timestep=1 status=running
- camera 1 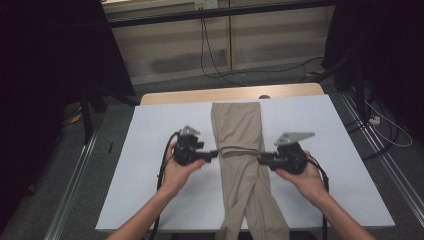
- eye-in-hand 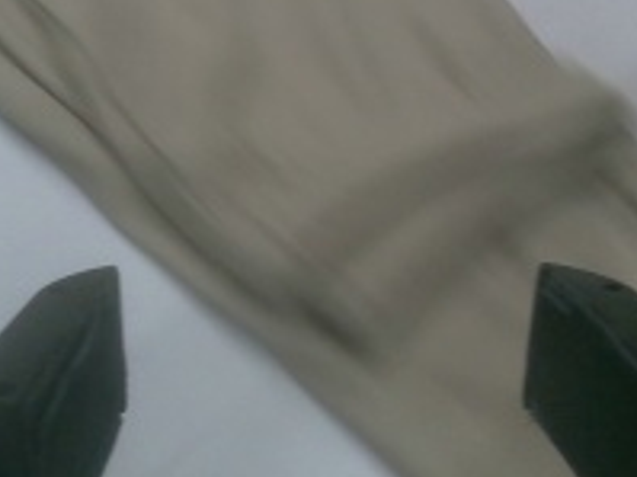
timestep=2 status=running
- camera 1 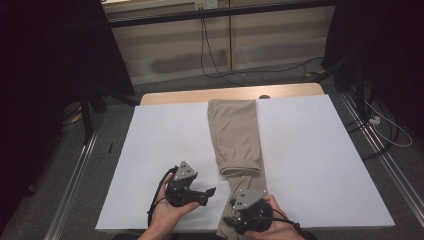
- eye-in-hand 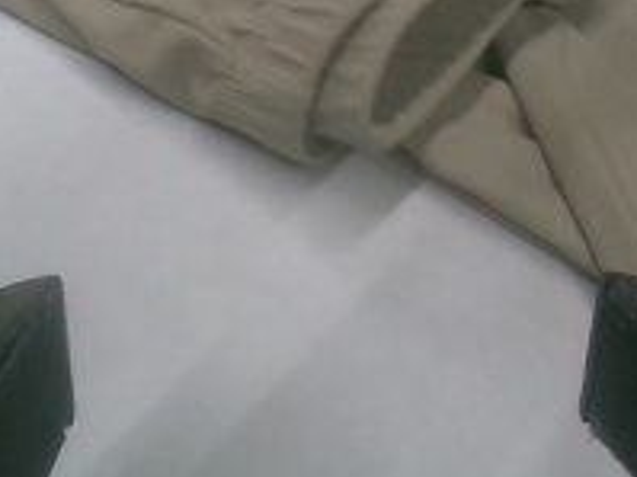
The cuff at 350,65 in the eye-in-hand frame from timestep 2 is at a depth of 6 in.
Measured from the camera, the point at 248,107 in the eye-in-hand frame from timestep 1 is 8 in away.
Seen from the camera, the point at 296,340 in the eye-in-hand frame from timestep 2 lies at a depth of 5 in.
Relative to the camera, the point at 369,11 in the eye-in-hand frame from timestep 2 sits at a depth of 6 in.
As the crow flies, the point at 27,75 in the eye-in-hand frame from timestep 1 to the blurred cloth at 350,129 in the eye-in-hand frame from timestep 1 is 4 in.
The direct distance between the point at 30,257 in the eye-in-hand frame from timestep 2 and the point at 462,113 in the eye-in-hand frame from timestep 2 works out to 4 in.
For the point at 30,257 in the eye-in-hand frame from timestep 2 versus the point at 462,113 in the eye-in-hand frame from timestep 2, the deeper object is the point at 462,113 in the eye-in-hand frame from timestep 2.
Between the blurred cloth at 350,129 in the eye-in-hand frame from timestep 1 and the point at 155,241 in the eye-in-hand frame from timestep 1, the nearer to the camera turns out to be the point at 155,241 in the eye-in-hand frame from timestep 1.
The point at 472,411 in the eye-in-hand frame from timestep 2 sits 5 in from the camera.
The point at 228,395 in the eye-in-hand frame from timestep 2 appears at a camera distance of 5 in.
